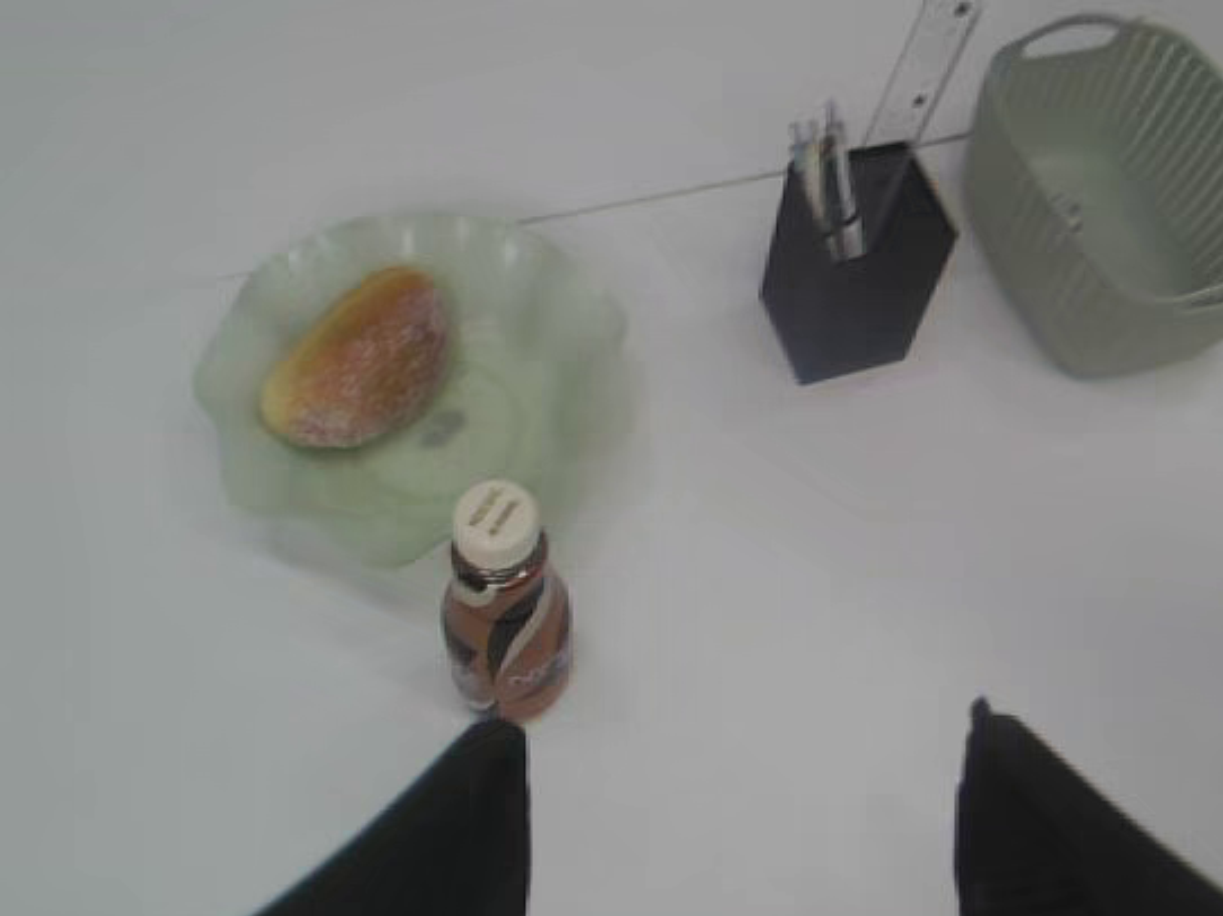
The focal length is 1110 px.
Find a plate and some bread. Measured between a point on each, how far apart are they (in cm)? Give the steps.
Plate: pixel (529, 404), depth ≈ 63.3 cm
Bread: pixel (368, 366), depth ≈ 56.5 cm
Offset in the image plane ≈ 7.0 cm
Depth offset = 63.3 - 56.5 = 6.8 cm
Total distance = sqrt(offset in the image plane^2 + depth offset^2) = sqrt(7.0^2 + 6.8^2) = 9.8 cm
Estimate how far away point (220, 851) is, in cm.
50.4
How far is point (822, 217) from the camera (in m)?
0.58
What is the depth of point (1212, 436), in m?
0.68
